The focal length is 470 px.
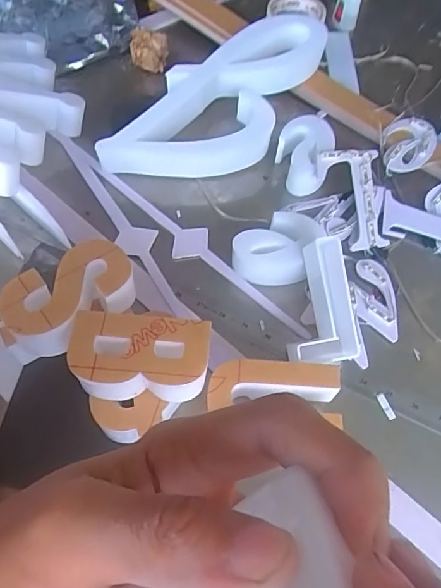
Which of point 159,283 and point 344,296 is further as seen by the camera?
point 159,283

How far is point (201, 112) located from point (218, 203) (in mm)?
136

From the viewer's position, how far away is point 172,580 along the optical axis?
0.305 ft

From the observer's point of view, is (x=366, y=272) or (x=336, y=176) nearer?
(x=366, y=272)

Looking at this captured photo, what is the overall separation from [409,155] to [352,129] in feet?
0.253

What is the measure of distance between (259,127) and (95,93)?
10.86 inches

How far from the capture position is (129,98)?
2.177 ft

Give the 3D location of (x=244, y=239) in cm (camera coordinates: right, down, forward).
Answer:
(2.5, -5.5, 47.6)

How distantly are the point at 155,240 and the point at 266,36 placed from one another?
0.317m

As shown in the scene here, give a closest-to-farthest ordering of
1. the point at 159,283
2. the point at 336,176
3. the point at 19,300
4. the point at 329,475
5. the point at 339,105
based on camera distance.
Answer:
the point at 329,475 < the point at 19,300 < the point at 159,283 < the point at 336,176 < the point at 339,105

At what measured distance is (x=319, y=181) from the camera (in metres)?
0.539

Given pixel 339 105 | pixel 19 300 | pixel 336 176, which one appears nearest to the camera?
pixel 19 300

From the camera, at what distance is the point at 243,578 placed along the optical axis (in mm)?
88

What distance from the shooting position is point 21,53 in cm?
62.6

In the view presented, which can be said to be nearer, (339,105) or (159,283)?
(159,283)

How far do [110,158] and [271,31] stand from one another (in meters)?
0.274

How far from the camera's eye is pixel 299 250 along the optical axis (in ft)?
1.543

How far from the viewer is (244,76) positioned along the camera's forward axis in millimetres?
595

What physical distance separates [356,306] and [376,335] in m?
0.035

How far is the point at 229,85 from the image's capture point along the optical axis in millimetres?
591

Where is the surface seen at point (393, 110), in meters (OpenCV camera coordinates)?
(0.225, -0.239, 0.605)

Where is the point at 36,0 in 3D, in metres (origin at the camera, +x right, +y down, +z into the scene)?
(-0.289, -0.463, 0.734)

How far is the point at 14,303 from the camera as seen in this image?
37.9cm
